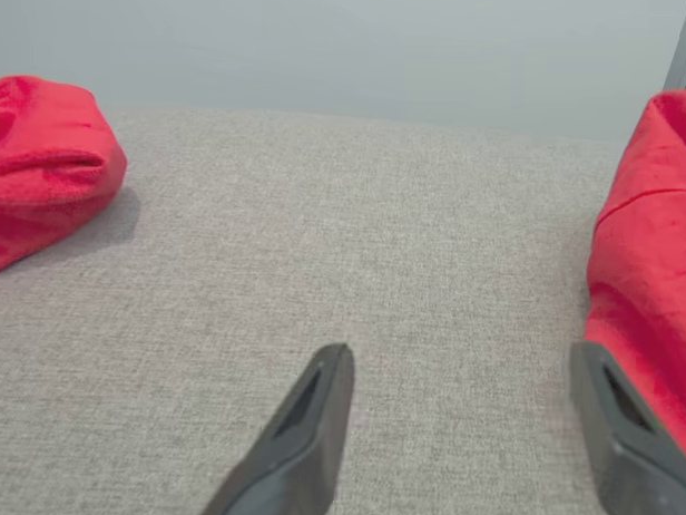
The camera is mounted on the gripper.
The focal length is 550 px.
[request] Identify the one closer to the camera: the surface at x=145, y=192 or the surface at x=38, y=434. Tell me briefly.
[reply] The surface at x=38, y=434 is nearer the lens.
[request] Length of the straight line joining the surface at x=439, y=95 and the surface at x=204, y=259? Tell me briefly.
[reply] I'd say 50.4 centimeters.
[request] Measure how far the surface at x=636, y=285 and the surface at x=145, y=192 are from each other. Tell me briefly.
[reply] Roughly 24.3 centimeters in a straight line.
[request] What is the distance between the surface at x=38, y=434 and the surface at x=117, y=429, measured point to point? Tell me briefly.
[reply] Looks like 2.3 centimeters.
